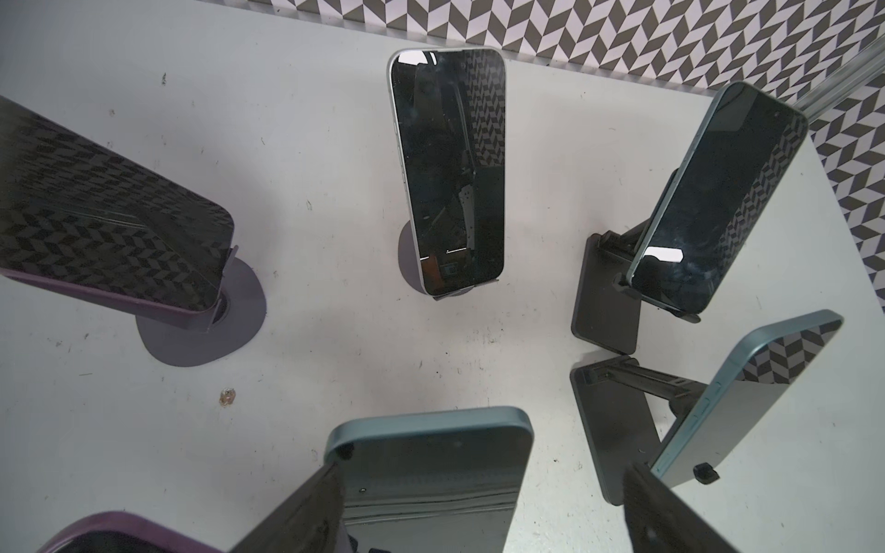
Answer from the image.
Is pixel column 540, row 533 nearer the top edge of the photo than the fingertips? no
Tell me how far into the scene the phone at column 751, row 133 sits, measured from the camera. 22.4 centimetres
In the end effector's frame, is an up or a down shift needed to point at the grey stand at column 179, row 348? down
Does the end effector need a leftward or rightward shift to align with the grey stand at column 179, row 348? left
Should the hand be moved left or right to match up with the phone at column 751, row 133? right
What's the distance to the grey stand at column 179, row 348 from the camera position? 23.6 centimetres
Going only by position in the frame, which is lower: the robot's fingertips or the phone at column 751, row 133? the robot's fingertips
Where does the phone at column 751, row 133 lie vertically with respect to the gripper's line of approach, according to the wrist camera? up: 8.7 centimetres
